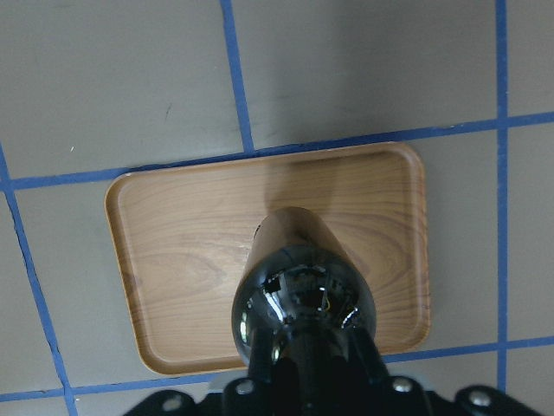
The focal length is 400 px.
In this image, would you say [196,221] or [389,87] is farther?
[196,221]

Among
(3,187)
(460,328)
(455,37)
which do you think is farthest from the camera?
(460,328)

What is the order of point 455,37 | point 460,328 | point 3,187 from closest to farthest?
1. point 455,37
2. point 3,187
3. point 460,328

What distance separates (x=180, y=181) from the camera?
399mm

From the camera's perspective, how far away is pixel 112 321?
1.432 feet

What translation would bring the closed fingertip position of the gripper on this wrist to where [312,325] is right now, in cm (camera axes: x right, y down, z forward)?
(0.2, -0.8, 1.2)

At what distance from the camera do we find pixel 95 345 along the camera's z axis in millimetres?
443

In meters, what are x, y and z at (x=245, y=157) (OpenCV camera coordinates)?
(-0.033, -0.051, 0.395)

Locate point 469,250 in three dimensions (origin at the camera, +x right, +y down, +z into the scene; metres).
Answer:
(0.198, 0.043, 0.417)

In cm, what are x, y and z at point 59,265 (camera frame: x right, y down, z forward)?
(-23.1, 5.9, 42.1)

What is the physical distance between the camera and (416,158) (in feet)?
1.276

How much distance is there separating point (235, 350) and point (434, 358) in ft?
0.730

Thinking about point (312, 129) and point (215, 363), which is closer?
point (312, 129)

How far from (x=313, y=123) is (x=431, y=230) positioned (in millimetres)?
163

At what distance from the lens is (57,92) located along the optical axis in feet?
1.249

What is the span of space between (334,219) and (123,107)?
0.765ft

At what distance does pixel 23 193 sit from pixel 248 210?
0.227 metres

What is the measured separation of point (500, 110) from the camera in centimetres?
38.3

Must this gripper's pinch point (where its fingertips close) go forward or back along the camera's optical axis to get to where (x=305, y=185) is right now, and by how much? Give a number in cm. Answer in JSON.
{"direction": "forward", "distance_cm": 23.9}

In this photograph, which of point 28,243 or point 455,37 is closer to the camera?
point 455,37

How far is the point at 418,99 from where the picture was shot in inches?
15.01

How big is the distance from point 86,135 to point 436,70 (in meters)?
0.340

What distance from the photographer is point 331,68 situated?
375 millimetres

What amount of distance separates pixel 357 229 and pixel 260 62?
0.188m

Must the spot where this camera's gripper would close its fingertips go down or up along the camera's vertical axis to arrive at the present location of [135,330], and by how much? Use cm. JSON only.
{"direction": "down", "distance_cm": 7.2}

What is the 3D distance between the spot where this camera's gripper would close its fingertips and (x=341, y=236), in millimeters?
258

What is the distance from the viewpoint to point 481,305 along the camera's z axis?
43.2 centimetres
